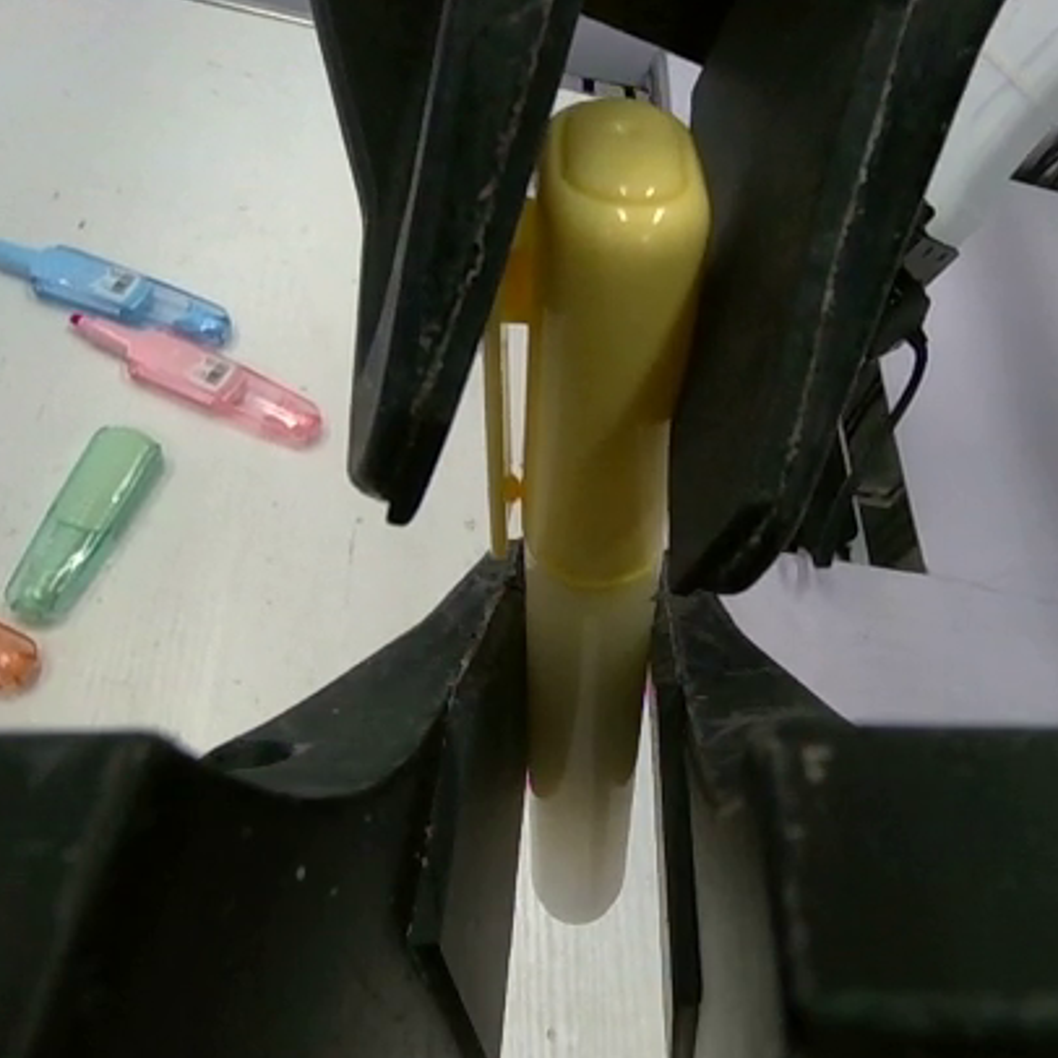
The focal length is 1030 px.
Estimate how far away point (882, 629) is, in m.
0.500
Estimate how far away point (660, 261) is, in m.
0.084
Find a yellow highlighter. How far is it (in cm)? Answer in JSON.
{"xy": [613, 235], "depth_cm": 8.2}
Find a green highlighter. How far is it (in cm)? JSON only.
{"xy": [121, 465], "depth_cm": 41.1}
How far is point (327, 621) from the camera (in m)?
0.413
